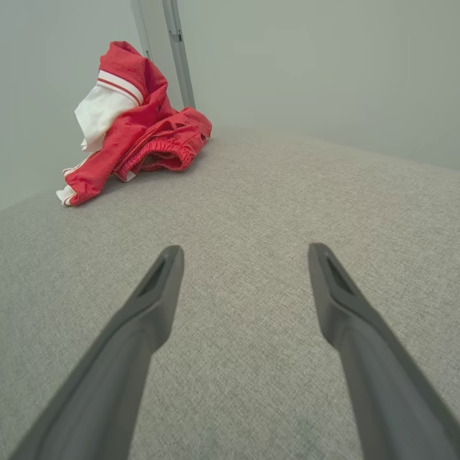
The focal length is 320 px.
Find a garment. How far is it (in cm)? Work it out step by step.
Position in the image: (145, 136)
Endpoints: (77, 204), (166, 81)
Apparent size = sqrt((166 - 77)^2 + (204 - 81)^2) = 152 px
Physical size ≈ 20.7 cm
Depth = focal length * physical size / apparent size = 320 * 20.7 / 152 = 43.6 cm
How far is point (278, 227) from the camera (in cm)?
28.9
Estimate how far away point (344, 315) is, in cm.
8.0
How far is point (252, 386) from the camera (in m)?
0.179
